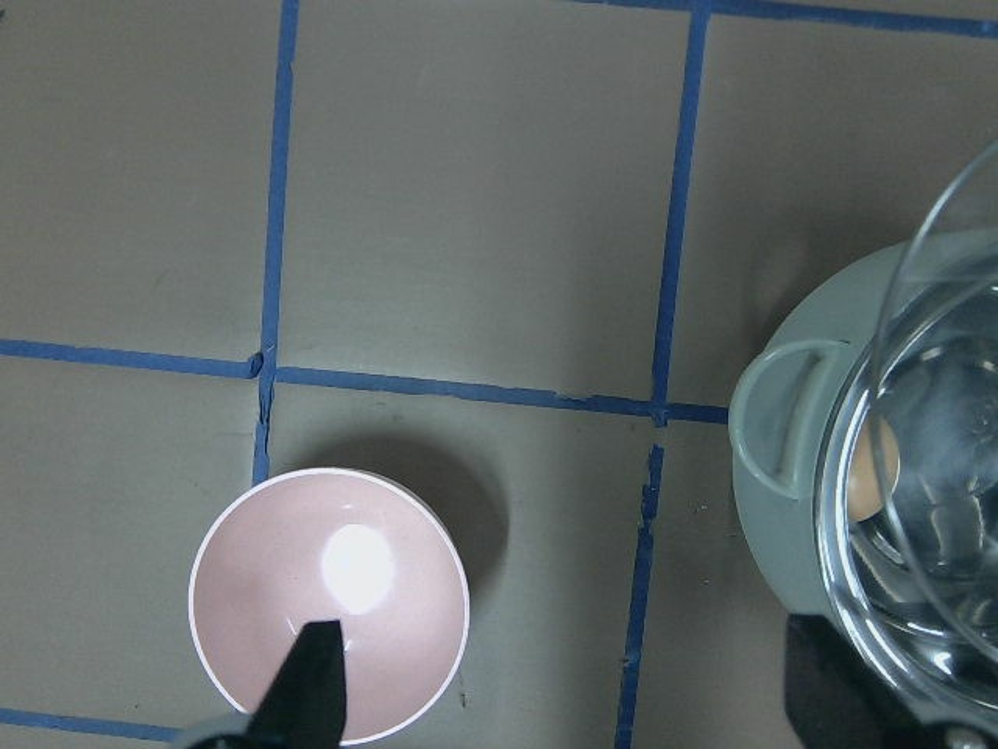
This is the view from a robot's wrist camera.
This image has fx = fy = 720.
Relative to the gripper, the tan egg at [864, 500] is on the right.
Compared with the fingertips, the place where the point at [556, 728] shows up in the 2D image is lower.
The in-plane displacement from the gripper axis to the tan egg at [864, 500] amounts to 17 cm right and 3 cm down.
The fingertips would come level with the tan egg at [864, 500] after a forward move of 20 cm.
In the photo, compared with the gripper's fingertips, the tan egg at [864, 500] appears higher.
